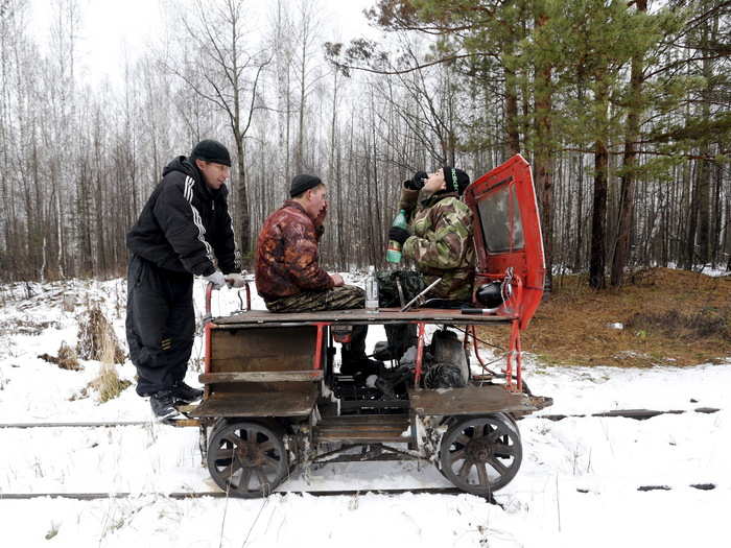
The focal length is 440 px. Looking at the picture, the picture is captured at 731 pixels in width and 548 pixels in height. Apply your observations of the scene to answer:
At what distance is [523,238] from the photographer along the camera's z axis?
12.0 feet

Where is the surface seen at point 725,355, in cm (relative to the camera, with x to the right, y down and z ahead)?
(569, 129, 688)

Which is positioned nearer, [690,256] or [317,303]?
[317,303]

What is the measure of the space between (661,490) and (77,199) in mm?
28893

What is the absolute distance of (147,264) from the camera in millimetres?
4098

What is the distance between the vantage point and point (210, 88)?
21.3m

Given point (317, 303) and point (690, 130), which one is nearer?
point (317, 303)

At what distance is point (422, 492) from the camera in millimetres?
3221

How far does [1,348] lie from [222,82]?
16058mm

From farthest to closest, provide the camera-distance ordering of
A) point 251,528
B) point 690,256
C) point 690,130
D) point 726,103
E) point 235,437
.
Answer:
point 690,256 → point 726,103 → point 690,130 → point 235,437 → point 251,528

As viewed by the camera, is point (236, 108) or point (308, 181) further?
point (236, 108)

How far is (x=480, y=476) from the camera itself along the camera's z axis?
10.3 ft

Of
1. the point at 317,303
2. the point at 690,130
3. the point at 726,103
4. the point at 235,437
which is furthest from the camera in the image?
the point at 726,103

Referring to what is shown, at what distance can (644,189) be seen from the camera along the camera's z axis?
25.2m

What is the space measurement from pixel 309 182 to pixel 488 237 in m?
1.99

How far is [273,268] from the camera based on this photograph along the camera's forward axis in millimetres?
3689

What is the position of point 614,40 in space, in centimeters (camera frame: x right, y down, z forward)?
(370, -347, 646)

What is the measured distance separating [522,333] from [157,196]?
7.09 m

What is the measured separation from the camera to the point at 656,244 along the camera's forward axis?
26.6 m

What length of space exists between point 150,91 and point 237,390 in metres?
30.6

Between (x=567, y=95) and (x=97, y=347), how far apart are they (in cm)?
906

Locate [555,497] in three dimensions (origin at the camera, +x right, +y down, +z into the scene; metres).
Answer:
(1.34, 1.58, 3.08)

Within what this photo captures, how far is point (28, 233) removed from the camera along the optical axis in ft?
68.4
